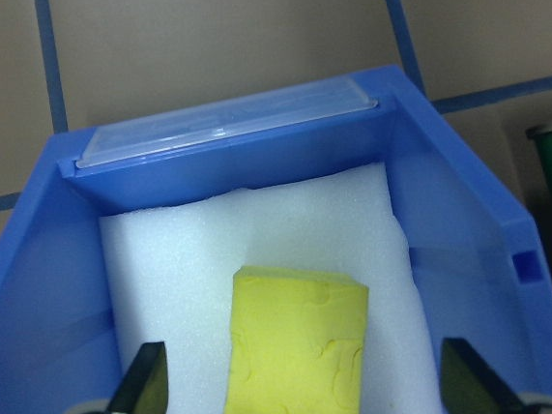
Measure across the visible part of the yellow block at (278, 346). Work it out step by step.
Physical span: about 5.5 cm
Edge pixels: (232, 343), (362, 353)
Span in pixels = sqrt((362 - 232)^2 + (353 - 343)^2) = 130 px
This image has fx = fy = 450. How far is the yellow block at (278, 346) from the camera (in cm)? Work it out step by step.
Distance from the camera = focal length * physical span / span in pixels = 450 * 5.5 / 130 = 19.0 cm
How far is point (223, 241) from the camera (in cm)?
25.9
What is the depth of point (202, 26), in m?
0.299
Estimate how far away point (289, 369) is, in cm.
19.0
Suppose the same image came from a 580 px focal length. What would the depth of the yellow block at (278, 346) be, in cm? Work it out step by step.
Distance from the camera = focal length * physical span / span in pixels = 580 * 5.5 / 130 = 24.5 cm
